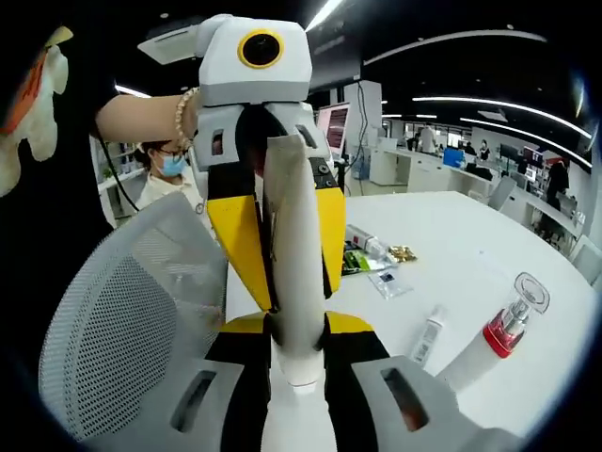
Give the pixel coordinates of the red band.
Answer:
(498,344)

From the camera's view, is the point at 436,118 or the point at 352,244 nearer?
the point at 352,244

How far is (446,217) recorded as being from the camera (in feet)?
1.83

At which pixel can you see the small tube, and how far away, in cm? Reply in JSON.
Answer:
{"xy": [428, 337], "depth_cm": 17.5}

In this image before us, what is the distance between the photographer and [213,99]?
0.10 meters

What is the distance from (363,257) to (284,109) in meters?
0.33

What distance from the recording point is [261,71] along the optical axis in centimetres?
9.6

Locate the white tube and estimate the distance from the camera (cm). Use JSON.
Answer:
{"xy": [296, 273], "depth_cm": 6.7}

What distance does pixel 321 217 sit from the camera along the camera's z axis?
0.294 feet

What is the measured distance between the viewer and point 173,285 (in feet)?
0.79

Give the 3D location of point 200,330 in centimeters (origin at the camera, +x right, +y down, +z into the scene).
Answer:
(-13.7, 14.7, 22.9)

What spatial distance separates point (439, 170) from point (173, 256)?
2.87m

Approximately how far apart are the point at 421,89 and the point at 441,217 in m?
5.41

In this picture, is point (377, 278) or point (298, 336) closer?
point (298, 336)

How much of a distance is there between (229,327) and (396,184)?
418.2 cm

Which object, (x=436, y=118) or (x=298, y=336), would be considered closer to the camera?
(x=298, y=336)

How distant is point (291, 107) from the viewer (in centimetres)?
12.4

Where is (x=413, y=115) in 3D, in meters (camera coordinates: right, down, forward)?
(3.316, -3.214, 4.380)

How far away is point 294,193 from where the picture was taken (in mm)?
61

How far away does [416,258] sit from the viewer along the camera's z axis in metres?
0.37
